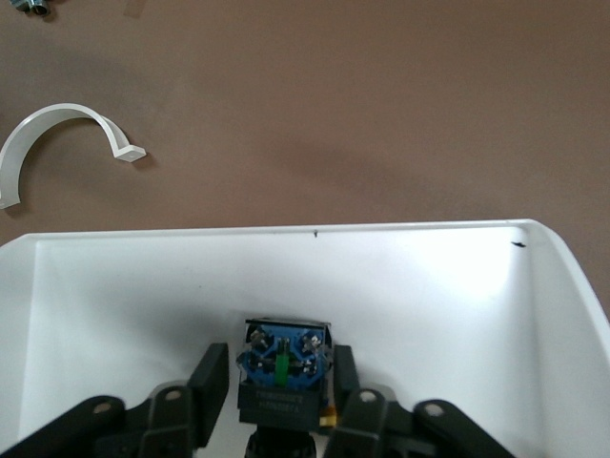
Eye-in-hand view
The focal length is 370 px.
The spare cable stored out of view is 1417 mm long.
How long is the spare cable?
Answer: The spare cable is 1417 mm long.
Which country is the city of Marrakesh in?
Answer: Marrakesh is in Morocco.
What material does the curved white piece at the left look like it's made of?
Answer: It looks like it's made of plastic.
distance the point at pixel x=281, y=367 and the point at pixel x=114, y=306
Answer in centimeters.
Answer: Approximately 10.4 centimetres
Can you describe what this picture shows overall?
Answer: A pair of black gripper fingers reaches into view over a white, open-topped container on a brown surface. Between the fingers is a small black and blue component with a green part in the middle. A curved white piece lies on the brown surface outside the container, and part of a metallic-looking object shows in the top left corner.
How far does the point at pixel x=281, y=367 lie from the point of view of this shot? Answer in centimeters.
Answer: Approximately 14.6 centimetres
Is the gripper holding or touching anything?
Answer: It seems to have a small black and blue component with a green centre between its fingers.
